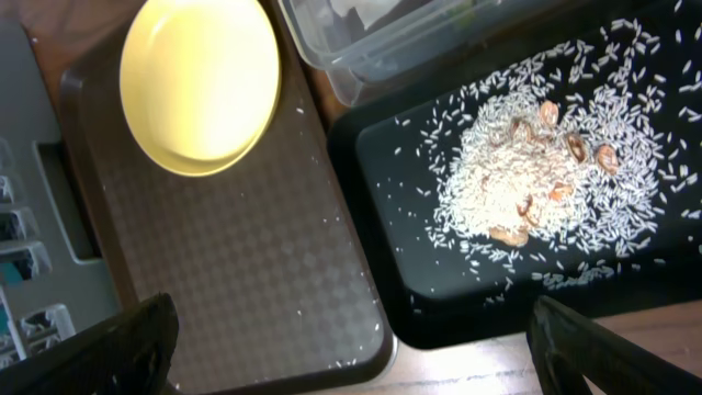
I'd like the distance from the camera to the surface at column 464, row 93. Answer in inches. The camera is 10.7 in from the surface at column 464, row 93.
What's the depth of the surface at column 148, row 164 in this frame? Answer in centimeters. The camera is 38.2 cm from the surface at column 148, row 164.
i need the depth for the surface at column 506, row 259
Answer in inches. That's 10.7 in.
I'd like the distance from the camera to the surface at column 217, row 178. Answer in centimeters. The camera is 35.4 cm from the surface at column 217, row 178.
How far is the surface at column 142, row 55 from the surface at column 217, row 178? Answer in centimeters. approx 14.9 cm
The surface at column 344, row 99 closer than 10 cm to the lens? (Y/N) N
